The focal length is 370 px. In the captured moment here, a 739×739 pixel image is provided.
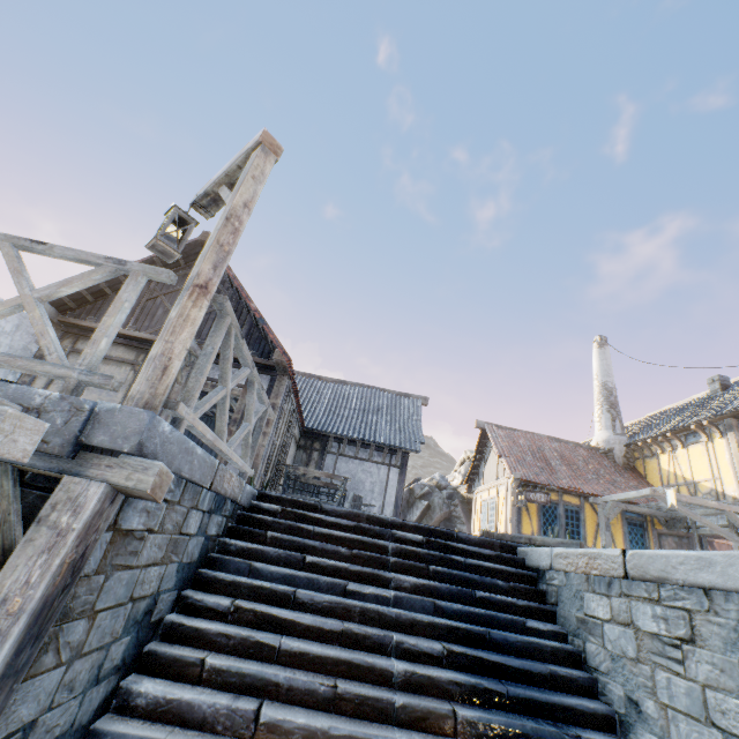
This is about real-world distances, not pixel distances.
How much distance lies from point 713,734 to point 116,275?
5.75 meters

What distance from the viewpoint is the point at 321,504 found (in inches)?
238

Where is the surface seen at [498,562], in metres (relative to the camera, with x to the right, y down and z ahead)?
(1.98, 2.98, 5.70)

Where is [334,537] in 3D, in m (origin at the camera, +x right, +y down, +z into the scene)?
(-0.51, 2.45, 5.40)

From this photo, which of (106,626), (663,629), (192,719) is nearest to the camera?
(106,626)

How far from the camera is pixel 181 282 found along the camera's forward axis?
382 inches

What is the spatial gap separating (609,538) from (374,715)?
13719 mm

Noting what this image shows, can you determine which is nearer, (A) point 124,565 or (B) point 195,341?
(A) point 124,565

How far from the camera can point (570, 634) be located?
4.47 m

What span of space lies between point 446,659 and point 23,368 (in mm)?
4584

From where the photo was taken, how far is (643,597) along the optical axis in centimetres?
358

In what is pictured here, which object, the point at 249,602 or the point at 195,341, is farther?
the point at 195,341

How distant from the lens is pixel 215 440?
364 cm

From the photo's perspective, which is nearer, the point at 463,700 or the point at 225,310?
the point at 225,310

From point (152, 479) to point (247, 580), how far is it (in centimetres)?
263

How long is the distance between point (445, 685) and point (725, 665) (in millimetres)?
2263

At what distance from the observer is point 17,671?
72.6 inches

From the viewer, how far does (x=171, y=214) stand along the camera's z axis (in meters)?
4.07

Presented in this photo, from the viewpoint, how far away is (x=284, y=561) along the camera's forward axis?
4.77m

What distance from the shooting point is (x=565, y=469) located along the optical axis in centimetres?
1502

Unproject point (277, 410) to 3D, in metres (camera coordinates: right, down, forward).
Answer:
(-2.20, 0.98, 8.87)

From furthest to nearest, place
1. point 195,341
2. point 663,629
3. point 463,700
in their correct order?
point 195,341 → point 463,700 → point 663,629

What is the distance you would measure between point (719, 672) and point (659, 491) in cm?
1088
